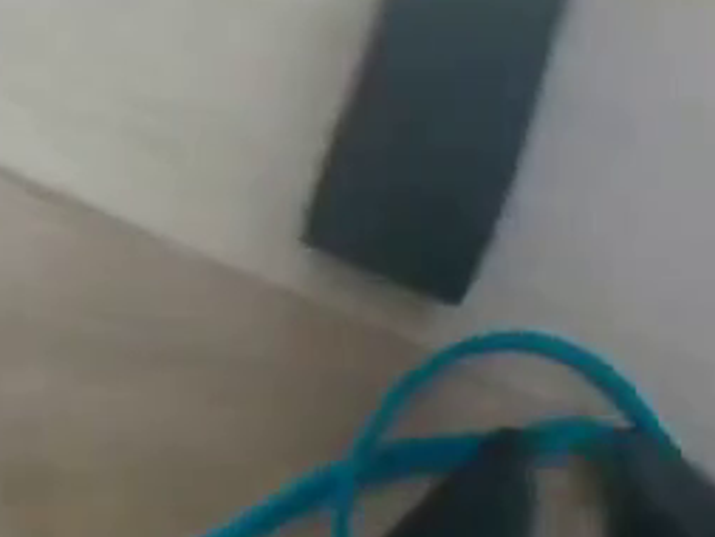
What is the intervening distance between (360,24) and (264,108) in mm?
13

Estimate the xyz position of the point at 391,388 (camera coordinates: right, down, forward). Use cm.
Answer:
(0.4, 1.2, 9.3)

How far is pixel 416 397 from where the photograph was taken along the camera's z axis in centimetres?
9.3

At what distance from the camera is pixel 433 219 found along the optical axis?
86 millimetres

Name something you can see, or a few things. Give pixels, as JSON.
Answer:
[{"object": "thick black band", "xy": [453, 57]}, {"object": "blue rubber band", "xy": [507, 366]}]

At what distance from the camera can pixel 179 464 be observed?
0.300ft

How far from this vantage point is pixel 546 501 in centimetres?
9.3

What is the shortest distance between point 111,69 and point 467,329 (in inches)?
1.69

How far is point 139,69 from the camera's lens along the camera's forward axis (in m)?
0.09

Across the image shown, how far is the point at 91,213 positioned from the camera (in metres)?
0.09

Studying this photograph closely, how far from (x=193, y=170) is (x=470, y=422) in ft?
0.12

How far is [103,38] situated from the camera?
9.4cm

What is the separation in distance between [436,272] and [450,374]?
0.038 feet

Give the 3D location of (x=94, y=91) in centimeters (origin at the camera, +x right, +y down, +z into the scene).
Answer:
(-2.5, -1.7, 9.3)

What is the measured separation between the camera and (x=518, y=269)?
3.70 inches
